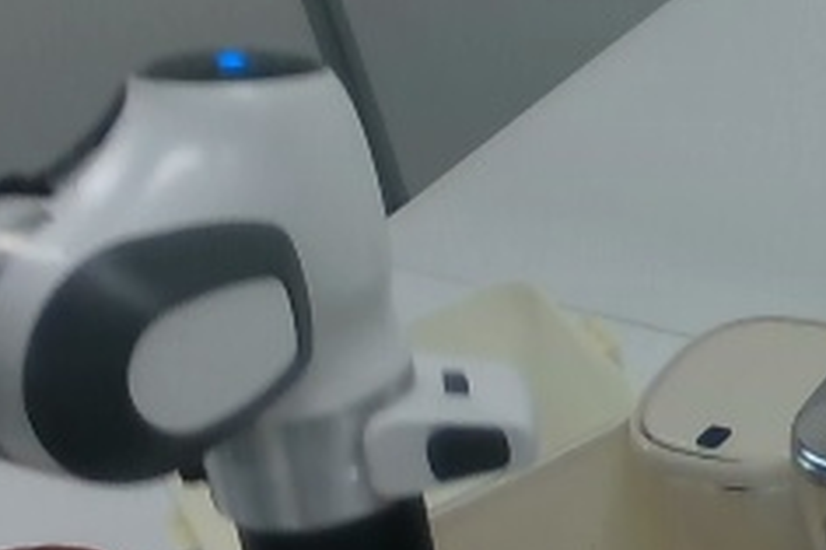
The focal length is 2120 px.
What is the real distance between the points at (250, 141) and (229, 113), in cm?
1.2
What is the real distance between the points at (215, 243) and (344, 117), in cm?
7.9
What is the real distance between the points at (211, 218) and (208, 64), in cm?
5.9
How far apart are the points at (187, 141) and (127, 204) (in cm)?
3.3
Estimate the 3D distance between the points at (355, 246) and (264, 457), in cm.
8.8
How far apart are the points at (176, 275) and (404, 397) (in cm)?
13.1
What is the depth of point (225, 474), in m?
0.811
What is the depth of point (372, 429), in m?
0.804
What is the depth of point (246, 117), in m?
0.745
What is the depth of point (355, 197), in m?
0.782
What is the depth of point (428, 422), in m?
0.813
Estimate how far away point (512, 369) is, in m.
0.864
